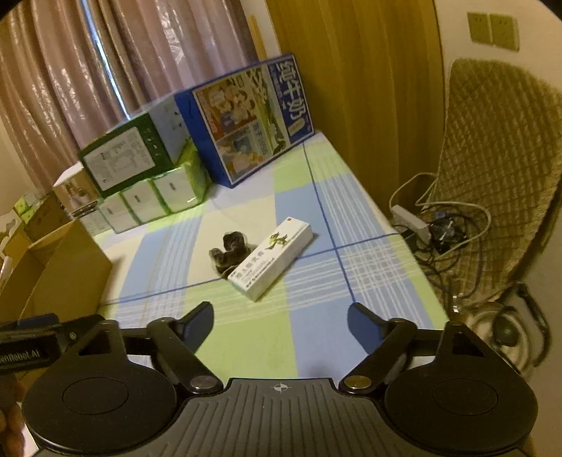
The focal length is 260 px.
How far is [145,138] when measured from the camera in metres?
0.427

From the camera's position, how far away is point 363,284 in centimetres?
29.9

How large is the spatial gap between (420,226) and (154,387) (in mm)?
722

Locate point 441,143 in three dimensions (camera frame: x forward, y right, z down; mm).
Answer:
(745, 570, -350)

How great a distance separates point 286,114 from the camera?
558 millimetres

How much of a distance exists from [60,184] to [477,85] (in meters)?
1.064

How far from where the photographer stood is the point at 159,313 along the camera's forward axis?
35.0 cm

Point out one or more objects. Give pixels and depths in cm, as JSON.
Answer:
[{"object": "white carton", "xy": [271, 257], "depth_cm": 33.4}, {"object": "dark scrunchie", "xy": [230, 250], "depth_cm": 35.1}]

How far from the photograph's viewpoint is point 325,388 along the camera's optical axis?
0.056 metres

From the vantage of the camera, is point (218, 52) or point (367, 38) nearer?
point (367, 38)

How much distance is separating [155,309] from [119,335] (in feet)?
1.055

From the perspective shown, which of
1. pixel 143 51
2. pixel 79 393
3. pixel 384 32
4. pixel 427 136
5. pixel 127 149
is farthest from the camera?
pixel 143 51

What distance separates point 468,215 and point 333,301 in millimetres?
618

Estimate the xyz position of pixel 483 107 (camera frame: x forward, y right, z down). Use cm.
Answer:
(43.7, 50.7, -33.7)

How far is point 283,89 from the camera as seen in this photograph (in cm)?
52.4

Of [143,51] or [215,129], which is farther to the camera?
[143,51]

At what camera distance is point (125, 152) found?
43.6cm

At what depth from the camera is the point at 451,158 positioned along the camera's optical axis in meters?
0.637
